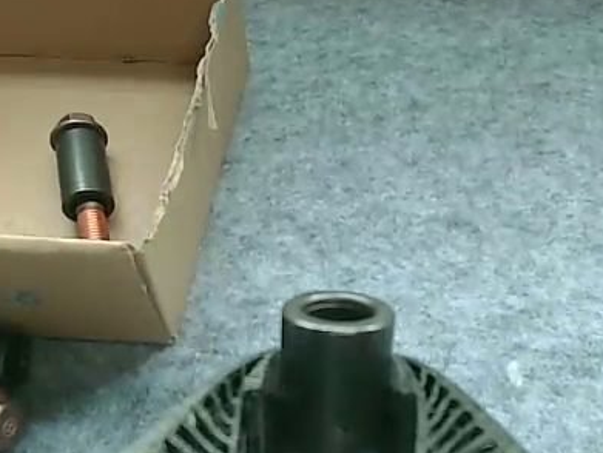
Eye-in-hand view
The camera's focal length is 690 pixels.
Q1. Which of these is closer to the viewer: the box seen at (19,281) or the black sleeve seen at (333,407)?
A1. The black sleeve.

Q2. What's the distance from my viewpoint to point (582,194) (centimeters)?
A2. 26.0 cm.

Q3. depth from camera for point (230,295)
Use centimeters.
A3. 24.5 cm.

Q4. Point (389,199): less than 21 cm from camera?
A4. No.

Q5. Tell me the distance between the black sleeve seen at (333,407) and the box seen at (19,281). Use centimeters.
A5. 13.4 cm.

